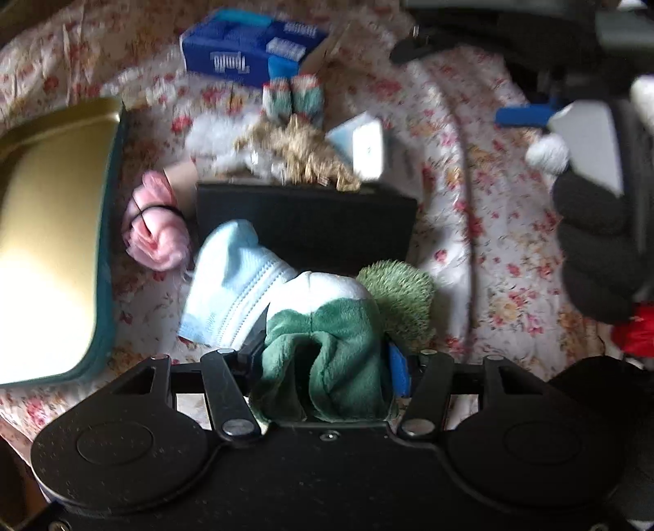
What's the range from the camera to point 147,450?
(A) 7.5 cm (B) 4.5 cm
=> B
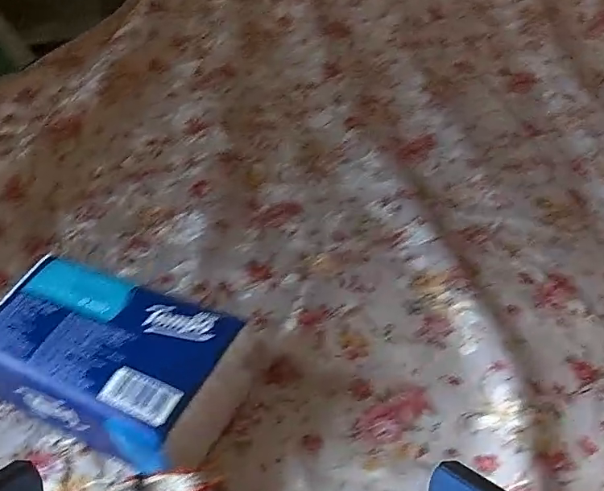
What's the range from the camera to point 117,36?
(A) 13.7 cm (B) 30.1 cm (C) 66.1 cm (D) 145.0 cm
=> C
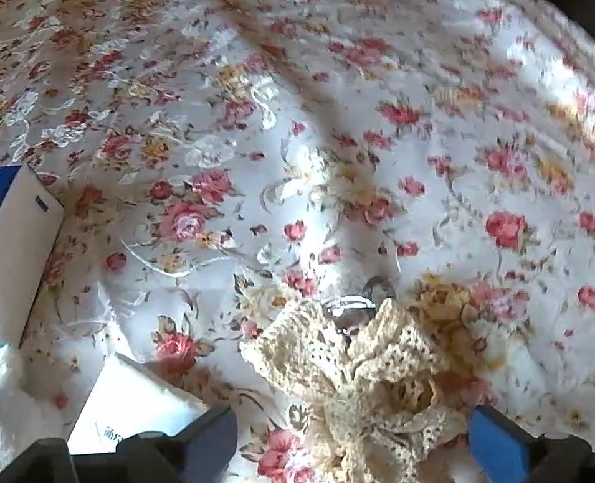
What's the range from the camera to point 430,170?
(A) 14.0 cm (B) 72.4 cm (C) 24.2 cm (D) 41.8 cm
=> C
